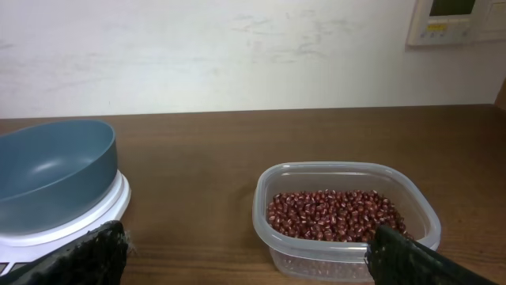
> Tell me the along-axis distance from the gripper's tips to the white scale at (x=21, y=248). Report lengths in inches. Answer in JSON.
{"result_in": 5.0}
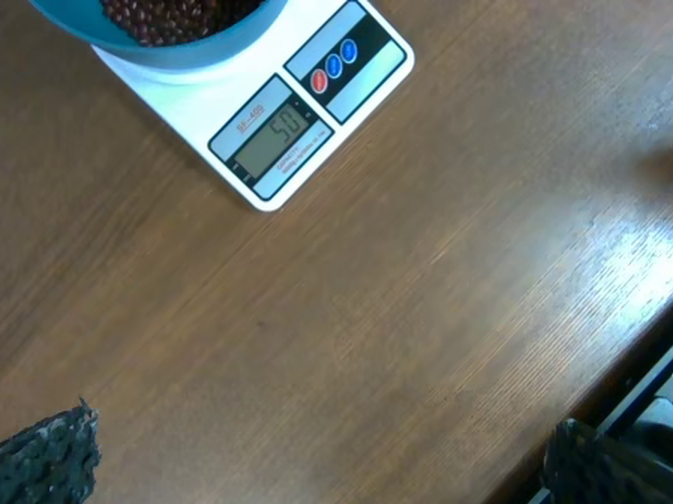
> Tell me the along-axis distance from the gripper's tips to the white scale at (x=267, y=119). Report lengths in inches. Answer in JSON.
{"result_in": 10.5}
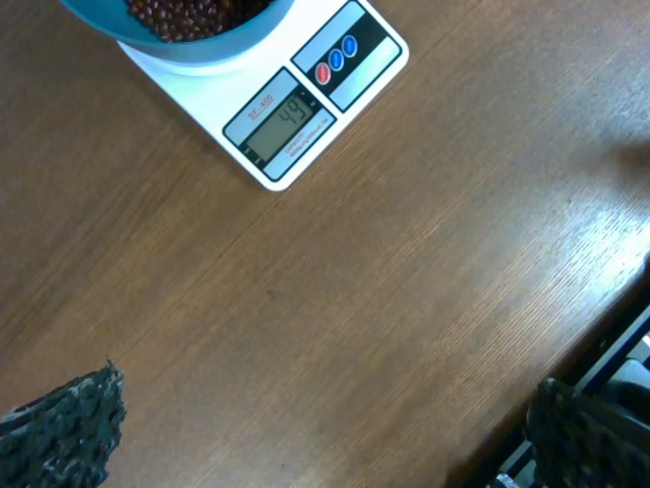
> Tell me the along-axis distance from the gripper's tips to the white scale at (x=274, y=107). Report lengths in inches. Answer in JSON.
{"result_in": 10.5}
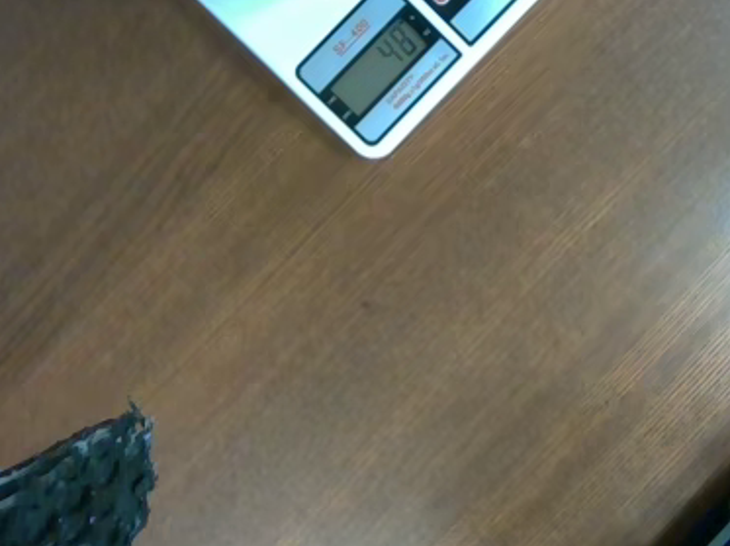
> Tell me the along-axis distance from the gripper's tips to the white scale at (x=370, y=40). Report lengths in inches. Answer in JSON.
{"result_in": 10.4}
